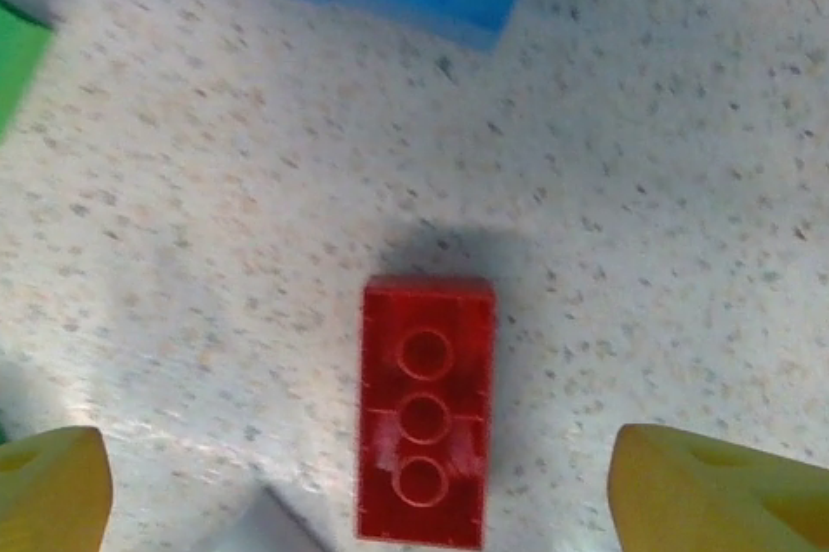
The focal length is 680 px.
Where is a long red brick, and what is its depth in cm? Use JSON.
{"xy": [424, 410], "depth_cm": 16.8}
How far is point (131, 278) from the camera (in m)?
0.195
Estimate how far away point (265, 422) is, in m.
0.193
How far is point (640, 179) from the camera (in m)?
0.174
